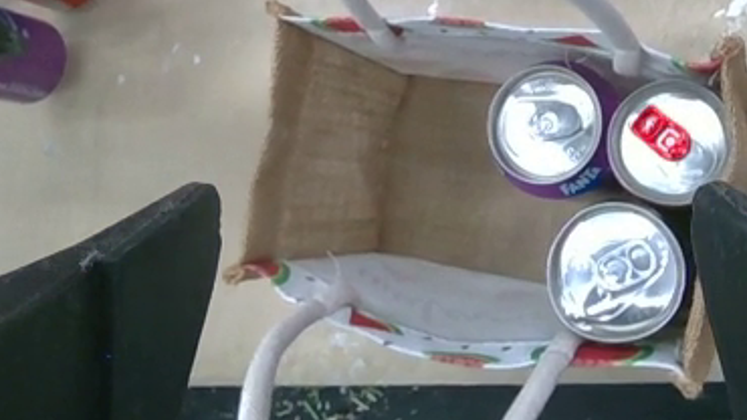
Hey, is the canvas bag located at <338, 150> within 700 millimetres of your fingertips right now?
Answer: Yes
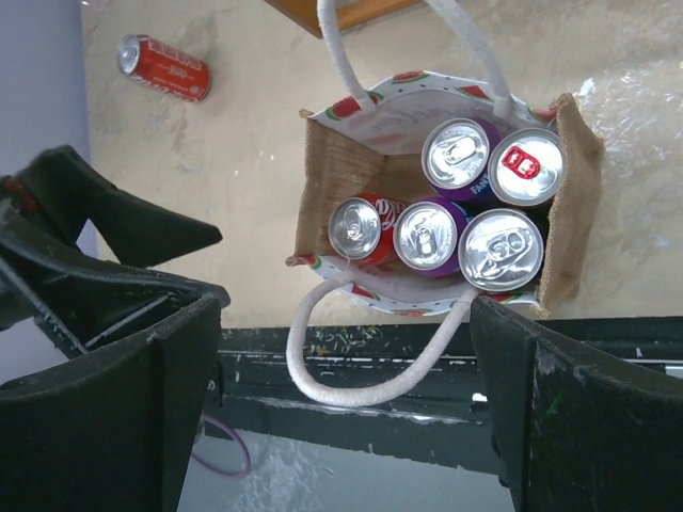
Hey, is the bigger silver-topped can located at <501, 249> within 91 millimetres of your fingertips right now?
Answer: No
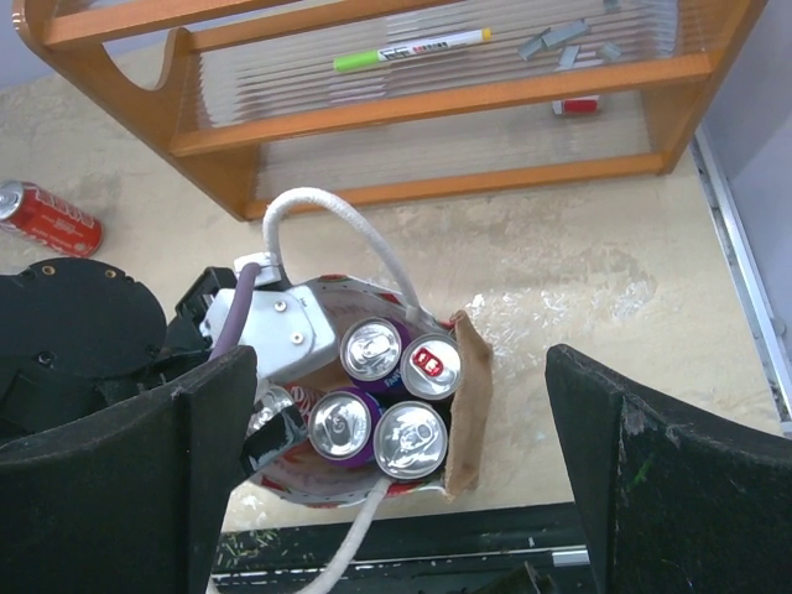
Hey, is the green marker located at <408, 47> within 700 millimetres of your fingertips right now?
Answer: Yes
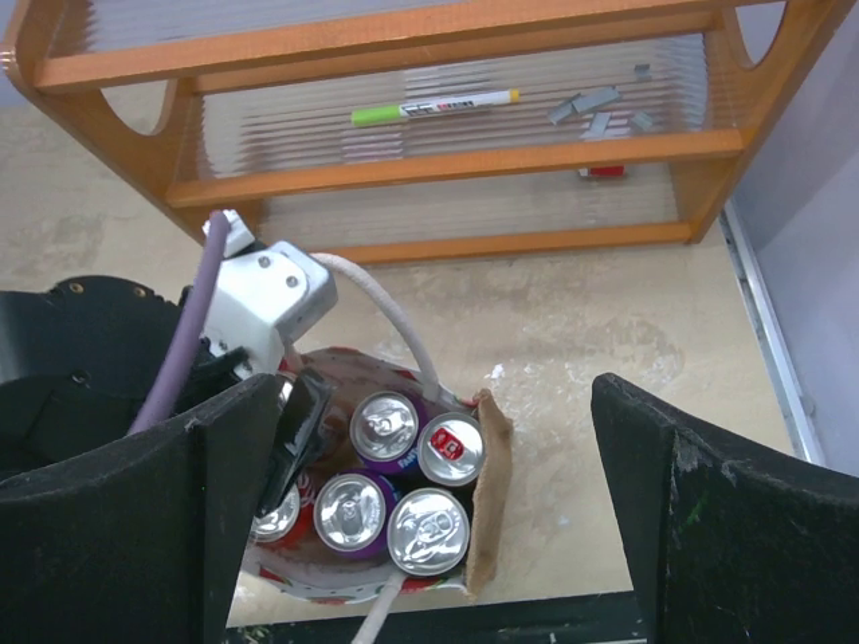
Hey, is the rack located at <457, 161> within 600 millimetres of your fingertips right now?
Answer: Yes
